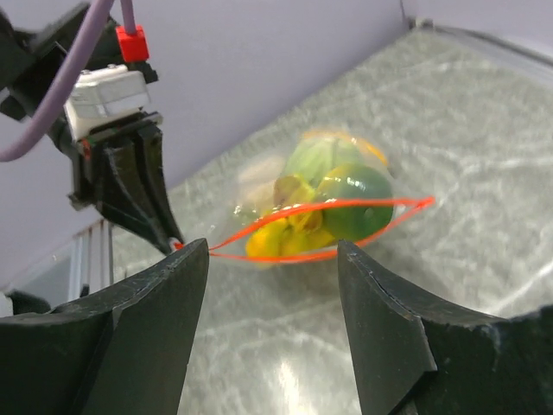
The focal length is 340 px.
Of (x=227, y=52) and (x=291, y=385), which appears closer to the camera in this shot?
(x=291, y=385)

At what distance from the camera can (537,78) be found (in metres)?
0.462

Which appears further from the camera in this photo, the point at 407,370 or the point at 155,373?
the point at 155,373

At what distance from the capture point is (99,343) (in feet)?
0.208

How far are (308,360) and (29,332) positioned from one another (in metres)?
0.368

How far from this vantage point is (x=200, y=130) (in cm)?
64.6

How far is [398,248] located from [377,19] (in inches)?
19.23

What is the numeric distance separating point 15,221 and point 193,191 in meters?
0.342

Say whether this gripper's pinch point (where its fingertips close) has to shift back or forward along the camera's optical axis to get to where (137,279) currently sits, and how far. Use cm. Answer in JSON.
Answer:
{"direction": "back", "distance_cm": 5.2}

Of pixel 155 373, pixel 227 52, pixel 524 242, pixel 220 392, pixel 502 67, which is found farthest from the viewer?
pixel 227 52

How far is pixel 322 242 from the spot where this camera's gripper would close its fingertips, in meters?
0.184

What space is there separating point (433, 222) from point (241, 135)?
41.8 cm

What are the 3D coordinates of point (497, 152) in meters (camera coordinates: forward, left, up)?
(0.423, -0.269, 0.067)

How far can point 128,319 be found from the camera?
0.074m

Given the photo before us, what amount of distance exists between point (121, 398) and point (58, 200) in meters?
0.688

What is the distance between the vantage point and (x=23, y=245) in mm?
666

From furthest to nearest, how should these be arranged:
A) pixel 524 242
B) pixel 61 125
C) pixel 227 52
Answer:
pixel 227 52
pixel 524 242
pixel 61 125

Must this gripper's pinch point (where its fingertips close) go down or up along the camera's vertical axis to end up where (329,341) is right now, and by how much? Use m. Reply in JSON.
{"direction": "down", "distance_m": 0.132}

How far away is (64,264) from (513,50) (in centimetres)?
87.2

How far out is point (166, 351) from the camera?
0.320ft

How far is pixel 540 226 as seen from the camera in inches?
13.94

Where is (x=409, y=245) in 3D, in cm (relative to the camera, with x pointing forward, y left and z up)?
(40.1, -15.0, -4.7)

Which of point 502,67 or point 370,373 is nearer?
point 370,373

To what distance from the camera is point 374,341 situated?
87 millimetres

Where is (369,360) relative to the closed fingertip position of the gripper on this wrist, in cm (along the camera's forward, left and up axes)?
(-5.7, -2.9, -2.4)

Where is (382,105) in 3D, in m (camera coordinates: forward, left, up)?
(0.555, -0.163, 0.165)

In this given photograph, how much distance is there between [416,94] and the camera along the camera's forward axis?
0.538m
